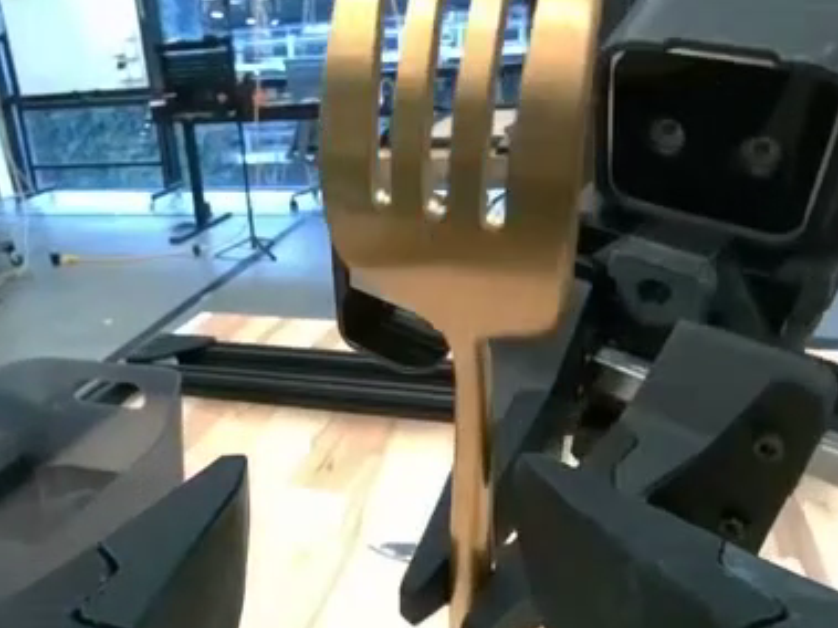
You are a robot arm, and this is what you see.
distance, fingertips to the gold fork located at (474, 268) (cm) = 4.0
